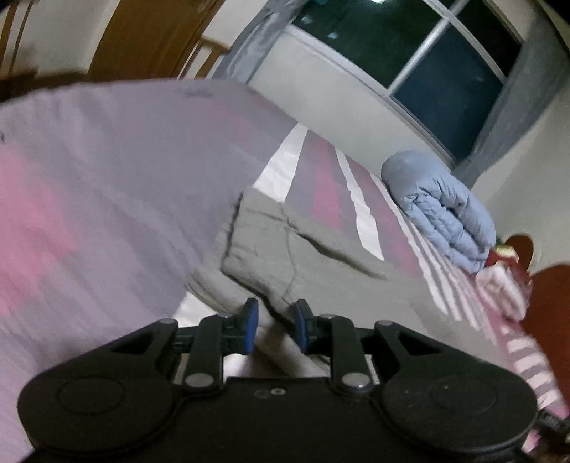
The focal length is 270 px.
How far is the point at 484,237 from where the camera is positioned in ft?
2.786

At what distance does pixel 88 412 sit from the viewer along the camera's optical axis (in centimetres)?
3.9

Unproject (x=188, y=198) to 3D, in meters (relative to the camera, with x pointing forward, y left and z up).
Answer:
(0.247, 0.089, 0.044)

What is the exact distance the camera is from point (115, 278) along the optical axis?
143mm

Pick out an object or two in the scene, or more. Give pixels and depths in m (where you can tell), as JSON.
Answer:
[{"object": "grey pants", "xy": [285, 246]}, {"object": "red-brown headboard", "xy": [549, 306]}, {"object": "folded light-blue quilt", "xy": [438, 210], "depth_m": 0.860}, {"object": "window", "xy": [428, 46]}]

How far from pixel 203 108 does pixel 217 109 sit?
0.049 meters

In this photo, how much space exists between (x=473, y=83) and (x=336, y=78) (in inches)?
42.21

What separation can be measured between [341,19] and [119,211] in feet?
5.920

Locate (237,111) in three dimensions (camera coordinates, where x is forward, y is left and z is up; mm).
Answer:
(604, 106, 331)

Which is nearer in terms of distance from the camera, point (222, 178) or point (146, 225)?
point (146, 225)

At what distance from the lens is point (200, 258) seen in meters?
0.201

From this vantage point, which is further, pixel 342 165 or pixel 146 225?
pixel 342 165

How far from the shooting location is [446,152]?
62.62 inches

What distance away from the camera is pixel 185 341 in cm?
9.1

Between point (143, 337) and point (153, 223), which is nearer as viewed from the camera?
point (143, 337)

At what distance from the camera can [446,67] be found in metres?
1.266

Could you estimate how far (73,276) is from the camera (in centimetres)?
12.3

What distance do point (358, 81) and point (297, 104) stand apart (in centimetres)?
42.7
